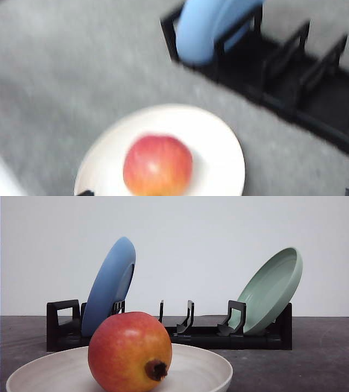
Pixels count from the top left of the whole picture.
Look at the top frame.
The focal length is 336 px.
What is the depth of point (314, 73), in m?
0.427
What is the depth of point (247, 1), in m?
0.457
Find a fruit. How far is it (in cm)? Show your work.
Location: (157, 168)
Endpoints: (134, 194), (182, 142)
Size in the image = sqrt((182 - 134)^2 + (194 - 142)^2) = 71 px
True size: about 7.8 cm
Depth = focal length * true size / size in the image = 336 * 7.8 / 71 = 36.9 cm
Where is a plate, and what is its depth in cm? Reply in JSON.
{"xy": [221, 166], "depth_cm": 41.4}
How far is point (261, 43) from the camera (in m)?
0.543
